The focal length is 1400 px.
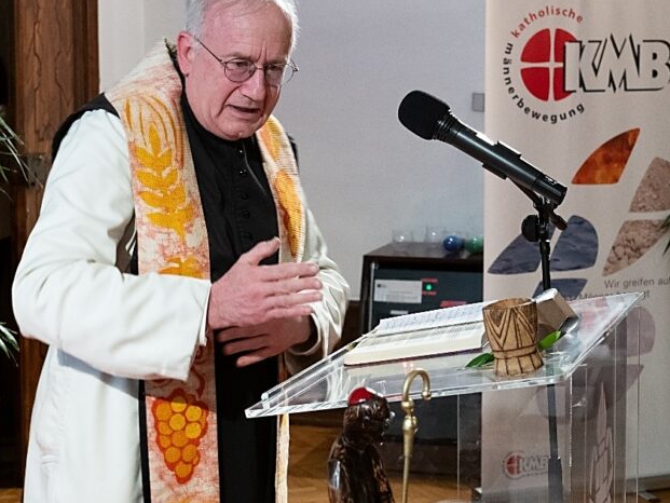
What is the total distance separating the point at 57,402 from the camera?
227 cm

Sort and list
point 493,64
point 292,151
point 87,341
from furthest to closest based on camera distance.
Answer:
point 493,64, point 292,151, point 87,341

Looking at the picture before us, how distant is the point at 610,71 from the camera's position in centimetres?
519

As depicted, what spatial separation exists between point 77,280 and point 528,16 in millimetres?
3344

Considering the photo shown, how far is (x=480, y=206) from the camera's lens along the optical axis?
6425mm

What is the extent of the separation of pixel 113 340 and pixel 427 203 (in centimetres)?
445

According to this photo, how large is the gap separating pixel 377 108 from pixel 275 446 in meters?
4.18

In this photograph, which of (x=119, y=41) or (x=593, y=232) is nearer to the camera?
(x=593, y=232)

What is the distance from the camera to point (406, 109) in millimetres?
2554

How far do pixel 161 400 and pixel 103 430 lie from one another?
116 mm

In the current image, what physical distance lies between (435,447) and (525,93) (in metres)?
3.24

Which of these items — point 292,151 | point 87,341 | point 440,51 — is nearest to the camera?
point 87,341

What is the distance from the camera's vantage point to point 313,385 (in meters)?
2.03

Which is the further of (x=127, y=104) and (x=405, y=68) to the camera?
(x=405, y=68)

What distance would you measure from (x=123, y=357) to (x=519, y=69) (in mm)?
3291

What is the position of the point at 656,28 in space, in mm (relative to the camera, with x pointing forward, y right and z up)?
(5216, 1205, 836)

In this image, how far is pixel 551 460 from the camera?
2145mm

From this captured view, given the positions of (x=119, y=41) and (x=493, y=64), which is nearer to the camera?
(x=493, y=64)

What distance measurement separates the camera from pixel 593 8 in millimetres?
5174

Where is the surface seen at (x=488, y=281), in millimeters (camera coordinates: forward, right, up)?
(5203, 571, -110)

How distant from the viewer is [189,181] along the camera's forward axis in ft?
7.86

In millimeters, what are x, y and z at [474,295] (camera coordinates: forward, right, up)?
(5812, 579, -182)

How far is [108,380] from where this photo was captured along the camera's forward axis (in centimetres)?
228
